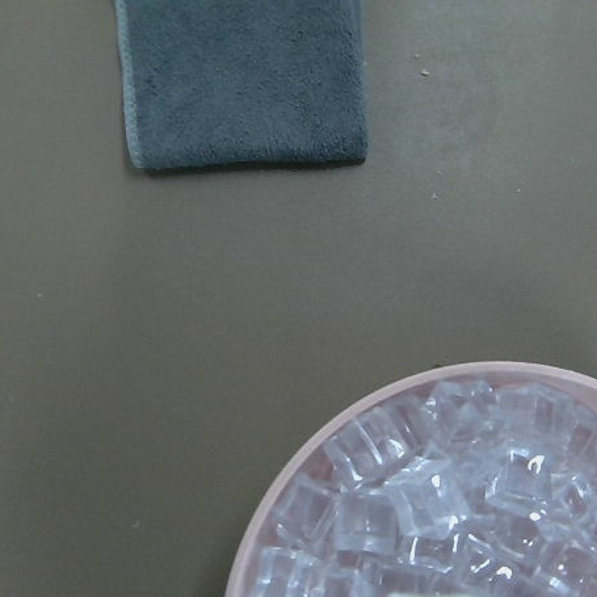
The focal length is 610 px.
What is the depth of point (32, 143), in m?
0.312
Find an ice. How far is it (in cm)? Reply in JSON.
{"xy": [425, 495], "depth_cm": 23.5}
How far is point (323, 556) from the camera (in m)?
0.230
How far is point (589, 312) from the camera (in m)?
0.321
